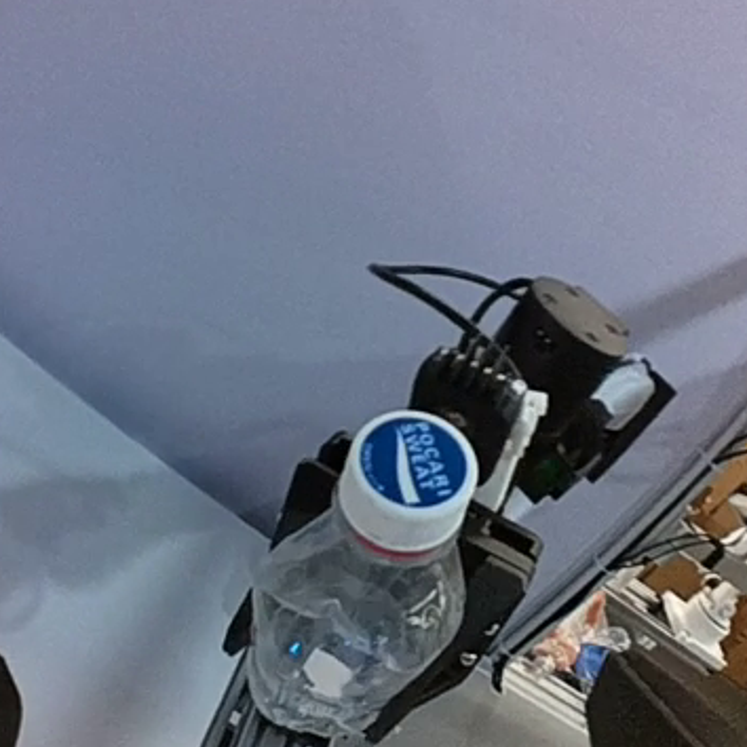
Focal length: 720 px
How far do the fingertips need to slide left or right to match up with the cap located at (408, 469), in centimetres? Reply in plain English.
The side offset from the fingertips to the cap located at (408, 469) works out to 2.2 cm to the right.
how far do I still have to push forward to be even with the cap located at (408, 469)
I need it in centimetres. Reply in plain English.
In the pointing direction, the distance still to close between the jaws and the cap located at (408, 469) is 6.3 cm.
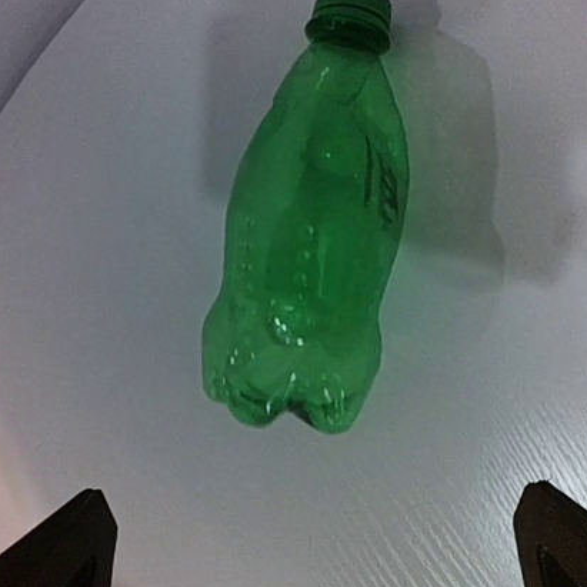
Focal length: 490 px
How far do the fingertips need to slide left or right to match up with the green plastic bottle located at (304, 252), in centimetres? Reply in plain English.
The side offset from the fingertips to the green plastic bottle located at (304, 252) works out to 0.2 cm to the left.
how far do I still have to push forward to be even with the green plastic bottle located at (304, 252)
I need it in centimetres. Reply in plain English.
In the pointing direction, the distance still to close between the jaws and the green plastic bottle located at (304, 252) is 7.1 cm.
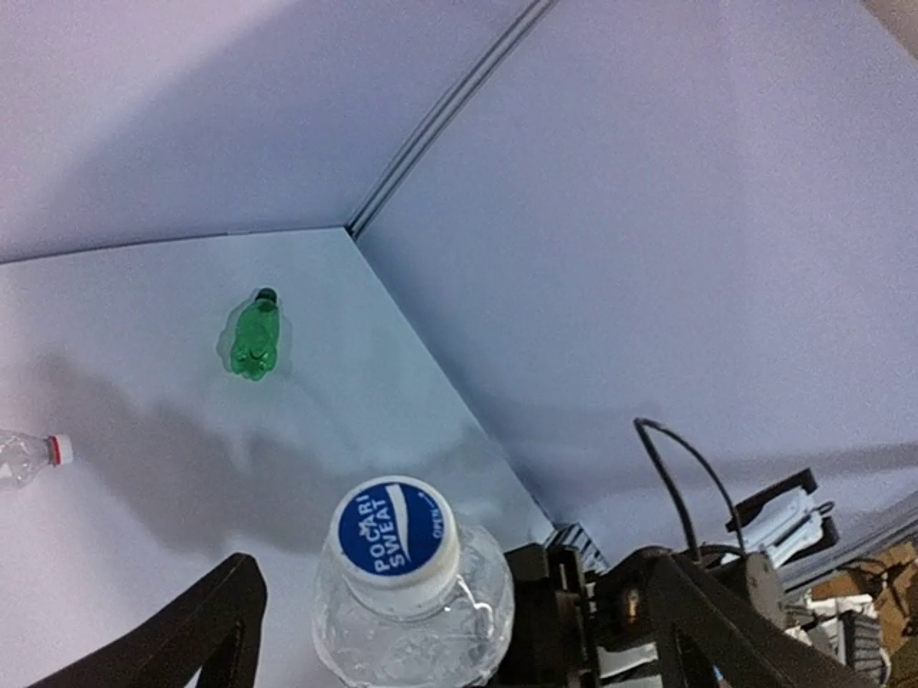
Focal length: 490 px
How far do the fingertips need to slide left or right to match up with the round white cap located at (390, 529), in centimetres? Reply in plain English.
The side offset from the fingertips to the round white cap located at (390, 529) works out to 1.5 cm to the left.
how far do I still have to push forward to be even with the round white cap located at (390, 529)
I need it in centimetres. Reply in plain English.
In the pointing direction, the distance still to close between the jaws and the round white cap located at (390, 529) is 1.6 cm.
